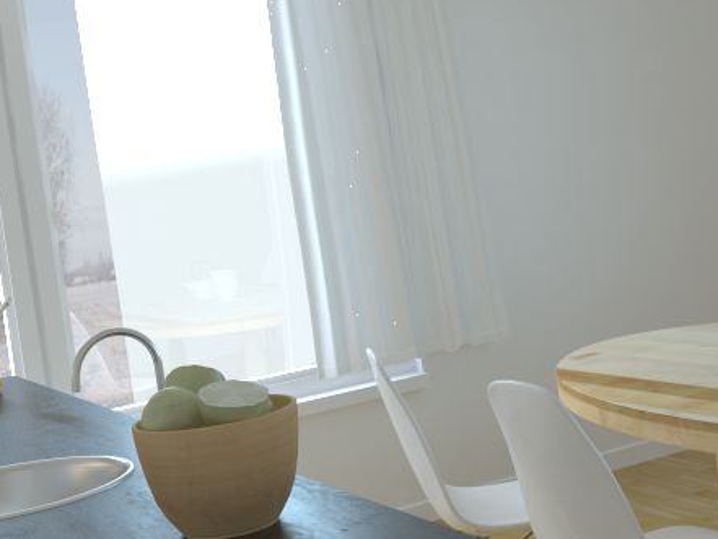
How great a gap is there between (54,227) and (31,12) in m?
0.74

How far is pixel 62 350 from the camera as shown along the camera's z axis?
193 inches

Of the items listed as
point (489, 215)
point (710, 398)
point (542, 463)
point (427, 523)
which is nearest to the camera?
point (427, 523)

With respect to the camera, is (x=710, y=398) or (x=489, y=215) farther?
(x=489, y=215)

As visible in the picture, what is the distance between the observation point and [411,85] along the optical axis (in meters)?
5.32

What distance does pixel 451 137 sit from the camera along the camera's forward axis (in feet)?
17.7

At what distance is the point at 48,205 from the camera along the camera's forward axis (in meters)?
4.90

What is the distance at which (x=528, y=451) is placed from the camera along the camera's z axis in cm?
287

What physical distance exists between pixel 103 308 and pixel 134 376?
263mm

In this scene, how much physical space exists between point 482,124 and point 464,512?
7.20ft

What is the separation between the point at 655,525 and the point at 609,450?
850 millimetres

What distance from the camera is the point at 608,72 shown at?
5.78 m

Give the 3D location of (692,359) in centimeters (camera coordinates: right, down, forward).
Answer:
(87, 23, 378)

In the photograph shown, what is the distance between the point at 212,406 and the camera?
5.62 feet

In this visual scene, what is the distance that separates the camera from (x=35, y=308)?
4.92m

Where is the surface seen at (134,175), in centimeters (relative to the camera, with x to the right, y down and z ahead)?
(-79, -33, 504)

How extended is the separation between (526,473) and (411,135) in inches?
101

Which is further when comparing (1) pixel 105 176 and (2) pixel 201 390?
(1) pixel 105 176

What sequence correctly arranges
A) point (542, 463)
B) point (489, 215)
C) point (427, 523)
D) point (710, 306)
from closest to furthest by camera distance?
point (427, 523) < point (542, 463) < point (489, 215) < point (710, 306)

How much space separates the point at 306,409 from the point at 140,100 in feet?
4.08

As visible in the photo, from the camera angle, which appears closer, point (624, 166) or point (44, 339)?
point (44, 339)

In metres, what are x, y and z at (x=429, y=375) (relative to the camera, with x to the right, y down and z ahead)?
(0.26, 0.39, 5.38)

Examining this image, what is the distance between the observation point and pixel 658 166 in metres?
5.89
